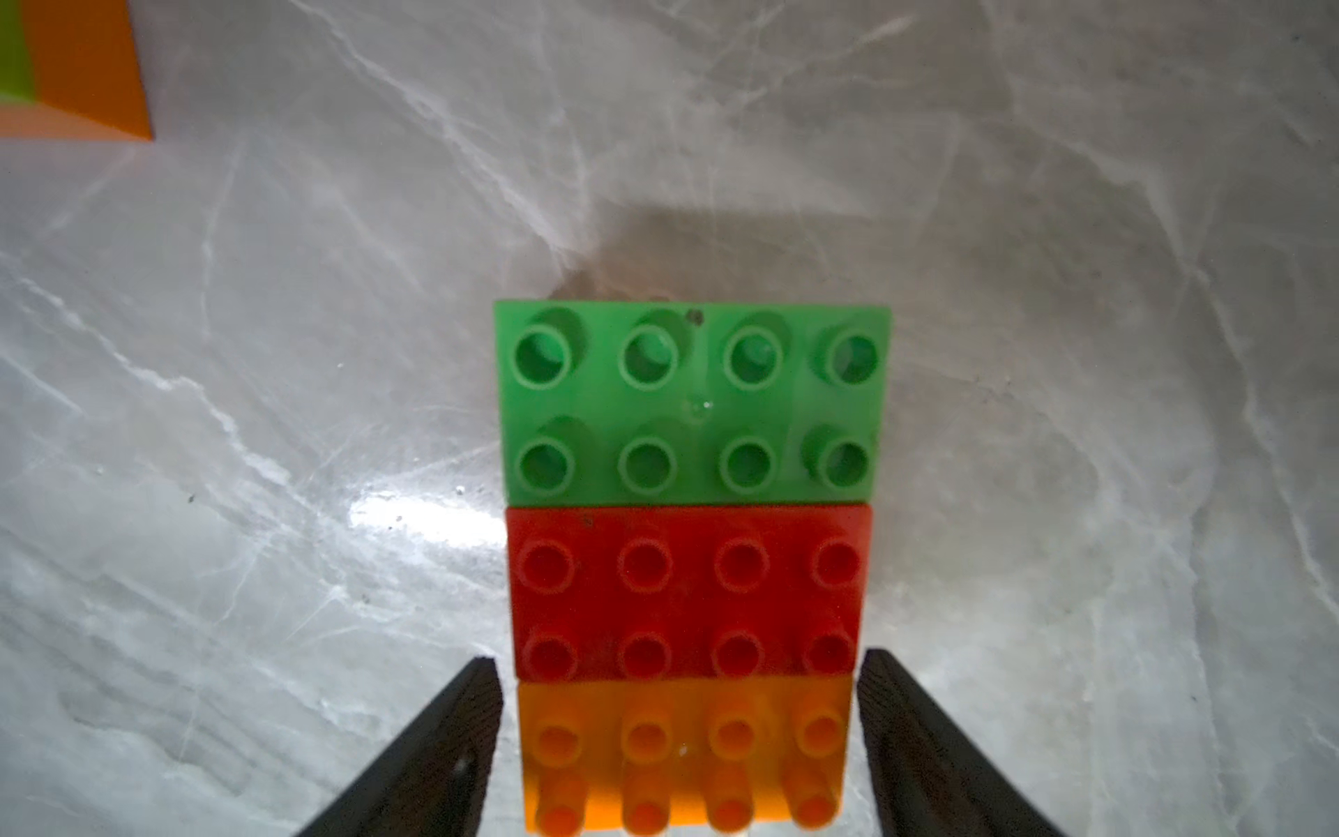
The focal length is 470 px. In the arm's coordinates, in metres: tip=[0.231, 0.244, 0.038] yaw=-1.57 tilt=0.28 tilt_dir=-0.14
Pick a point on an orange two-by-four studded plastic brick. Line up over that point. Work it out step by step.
Orange two-by-four studded plastic brick: at (683, 755)
Going straight down, the gripper lands at: (669, 684)
Error right in the picture ~ 0.002 m
Error up in the picture ~ -0.007 m
Picture right, in the arm's axes = (cos(yaw), sin(yaw)) = (cos(-1.57), sin(-1.57)) = (0.001, -1.000)
Picture up, in the arm's axes = (-sin(yaw), cos(yaw)) = (1.000, 0.001)
Move = error right * picture right + error up * picture up = 0.002 * (0.001, -1.000) + (-0.007) * (1.000, 0.001) = (-0.007, -0.002) m
Goal = tip + move = (0.231, 0.244) + (-0.007, -0.002) = (0.224, 0.242) m
Length of the move = sqrt((-0.007)**2 + (-0.002)**2) = 0.007 m
Already lined up (within 0.02 m)? 0.007 < 0.02, so yes
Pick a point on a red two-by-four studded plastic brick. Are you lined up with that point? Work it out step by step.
Red two-by-four studded plastic brick: at (687, 594)
Going straight down, the gripper lands at: (669, 684)
Error right in the picture ~ 0.002 m
Error up in the picture ~ 0.024 m
Picture right, in the arm's axes = (cos(yaw), sin(yaw)) = (cos(-1.57), sin(-1.57)) = (0.001, -1.000)
Picture up, in the arm's axes = (-sin(yaw), cos(yaw)) = (1.000, 0.001)
Move = error right * picture right + error up * picture up = 0.002 * (0.001, -1.000) + 0.024 * (1.000, 0.001) = (0.024, -0.002) m
Goal = tip + move = (0.231, 0.244) + (0.024, -0.002) = (0.255, 0.242) m
Length of the move = sqrt(0.024**2 + (-0.002)**2) = 0.024 m
Lined up (within 0.02 m)? 0.024 >= 0.02, so no
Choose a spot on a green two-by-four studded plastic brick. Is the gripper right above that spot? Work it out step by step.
Green two-by-four studded plastic brick: at (693, 402)
Going straight down, the gripper lands at: (669, 684)
Error right in the picture ~ 0.003 m
Error up in the picture ~ 0.055 m
Picture right, in the arm's axes = (cos(yaw), sin(yaw)) = (cos(-1.57), sin(-1.57)) = (0.001, -1.000)
Picture up, in the arm's axes = (-sin(yaw), cos(yaw)) = (1.000, 0.001)
Move = error right * picture right + error up * picture up = 0.003 * (0.001, -1.000) + 0.055 * (1.000, 0.001) = (0.055, -0.003) m
Goal = tip + move = (0.231, 0.244) + (0.055, -0.003) = (0.286, 0.241) m
Length of the move = sqrt(0.055**2 + (-0.003)**2) = 0.055 m
Lined up (within 0.02 m)? 0.055 >= 0.02, so no
